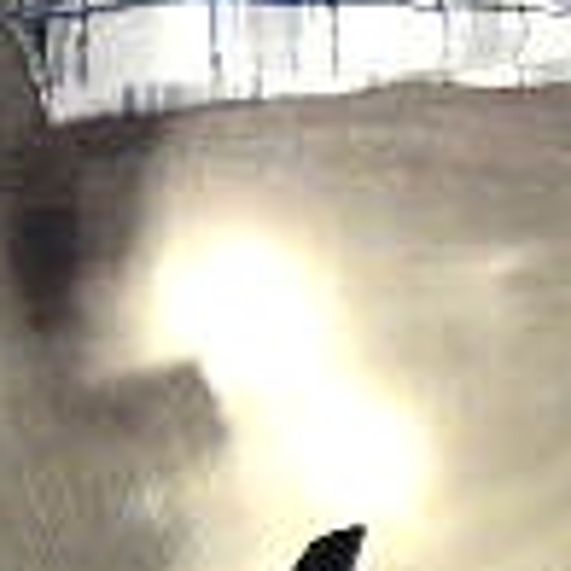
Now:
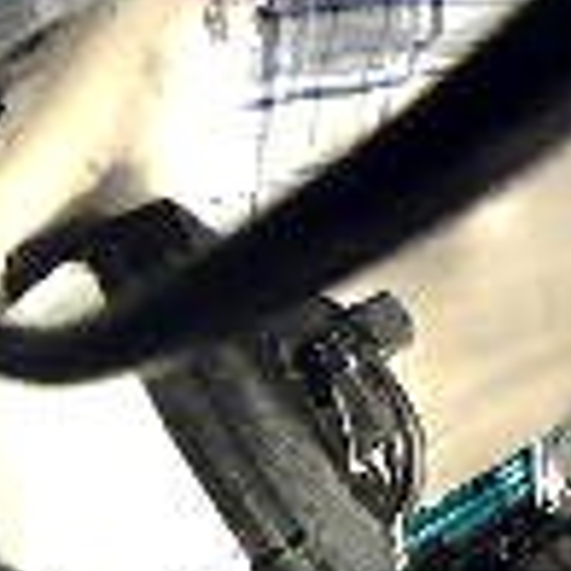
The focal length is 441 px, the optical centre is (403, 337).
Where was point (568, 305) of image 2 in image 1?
out of view
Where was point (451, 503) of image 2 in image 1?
out of view
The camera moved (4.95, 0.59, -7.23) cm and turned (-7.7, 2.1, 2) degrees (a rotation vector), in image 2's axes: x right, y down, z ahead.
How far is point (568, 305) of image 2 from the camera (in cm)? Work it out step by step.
Same point in image 1: out of view, so can't triangulate
Depth by eye ≈ 33.4 cm
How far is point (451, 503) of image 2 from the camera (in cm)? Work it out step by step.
Same point in image 1: out of view, so can't triangulate
Depth by eye ≈ 45.3 cm
